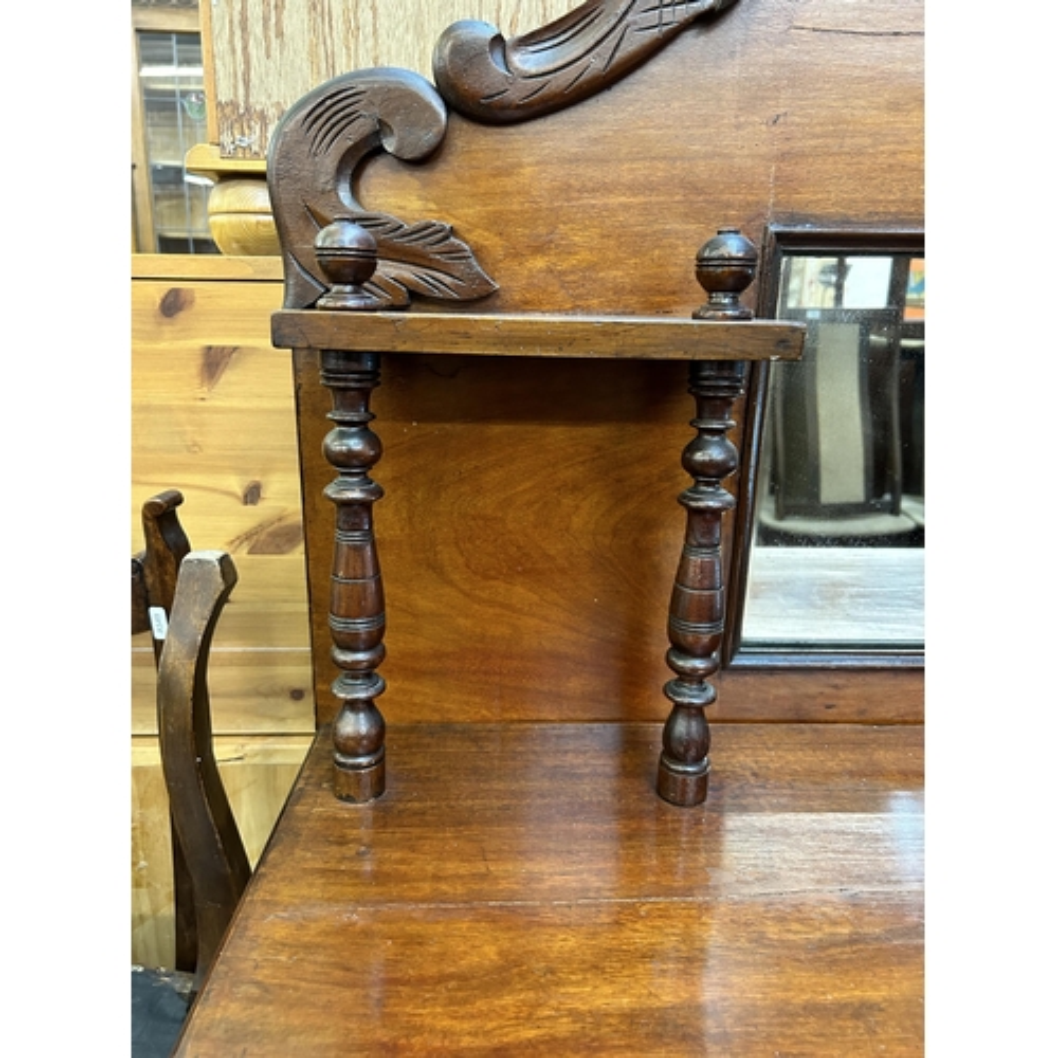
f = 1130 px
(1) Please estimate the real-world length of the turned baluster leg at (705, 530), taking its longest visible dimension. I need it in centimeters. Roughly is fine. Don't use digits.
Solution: thirty-eight centimetres
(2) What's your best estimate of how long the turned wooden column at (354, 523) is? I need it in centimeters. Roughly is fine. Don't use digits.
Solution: thirty-seven centimetres
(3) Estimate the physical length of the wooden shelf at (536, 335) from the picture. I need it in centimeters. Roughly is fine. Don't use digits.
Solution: thirty-two centimetres
